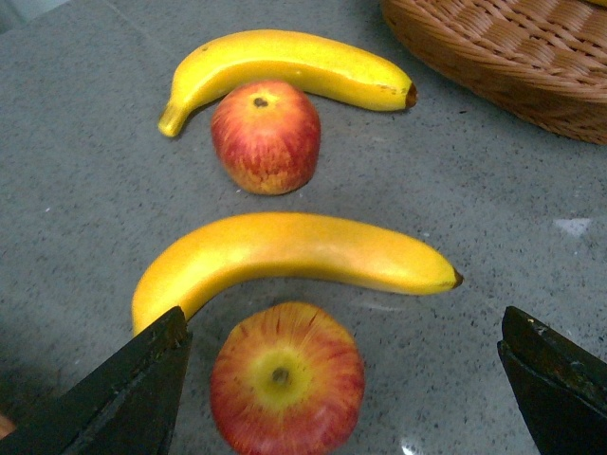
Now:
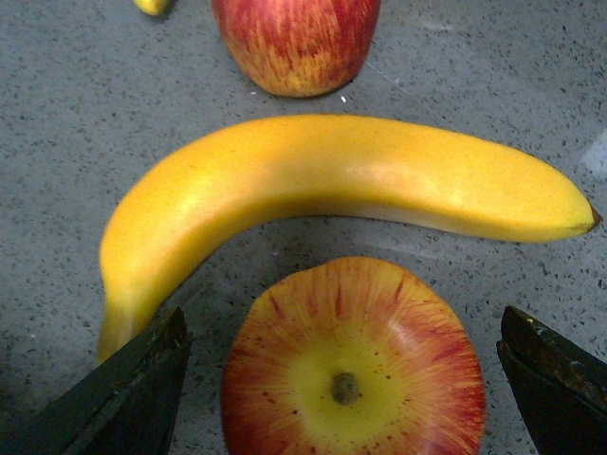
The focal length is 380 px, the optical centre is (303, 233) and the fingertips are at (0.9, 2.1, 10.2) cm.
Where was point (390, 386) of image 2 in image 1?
[304, 373]
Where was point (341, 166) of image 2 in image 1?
[293, 245]
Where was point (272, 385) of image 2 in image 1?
[239, 374]
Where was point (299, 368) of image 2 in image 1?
[254, 364]
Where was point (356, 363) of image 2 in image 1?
[287, 361]
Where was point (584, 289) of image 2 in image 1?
[461, 327]
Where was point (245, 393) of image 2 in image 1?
[224, 379]
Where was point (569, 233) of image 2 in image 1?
[441, 288]
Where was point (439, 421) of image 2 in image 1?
[329, 391]
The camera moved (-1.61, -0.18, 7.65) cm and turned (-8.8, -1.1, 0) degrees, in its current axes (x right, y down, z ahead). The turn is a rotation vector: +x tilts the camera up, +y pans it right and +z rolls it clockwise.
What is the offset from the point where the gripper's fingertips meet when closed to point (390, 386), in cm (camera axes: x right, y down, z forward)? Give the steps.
Match in image 1: (304, 373)
Lens distortion: small
Corrected for the turn = (304, 373) rotated by (8.8, 1.1, 0) degrees = (311, 310)
Disparity in x = 311 - 390 = -79 px
Pixels from centre = 311 - 303 = 8 px
Depth = (focal length · move right - pixels from centre · move ahead) / disparity = (380 · (-1.61) - 8 · 7.65) / (-79) = (-611.8 - 61.2) / (-79) = -673 / (-79) = 8.5 cm
Right of the camera = (x - centre x) · depth / focal length = (390 - 303) · 8.5 / 380 = 1.9 cm
Down from the camera = (y - centre y) · depth / focal length = (386 - 233) · 8.5 / 380 = 3.4 cm
From the fingertips = (right, down, depth) - fingertips = (1.9, 3.4, 8.5) - (0.9, 2.1, 10.2) = (1.0, 1.3, -1.7) cm
Between the fingers? yes
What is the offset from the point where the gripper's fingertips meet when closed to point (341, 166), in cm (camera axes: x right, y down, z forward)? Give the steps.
Match in image 1: (293, 245)
Lens distortion: small
Corrected for the turn = (293, 245) rotated by (8.8, 1.1, 0) degrees = (300, 186)
Disparity in x = 300 - 341 = -41 px
Pixels from centre = 300 - 303 = -3 px
Depth = (focal length · move right - pixels from centre · move ahead) / disparity = (380 · (-1.61) - (-3) · 7.65) / (-41) = (-611.8 - (-22.95)) / (-41) = -588.85 / (-41) = 14.4 cm
Right of the camera = (x - centre x) · depth / focal length = (341 - 303) · 14.4 / 380 = 1.4 cm
Down from the camera = (y - centre y) · depth / focal length = (166 - 233) · 14.4 / 380 = -2.5 cm
From the fingertips = (right, down, depth) - fingertips = (1.4, -2.5, 14.4) - (0.9, 2.1, 10.2) = (0.5, -4.6, 4.2) cm
Between the fingers? no
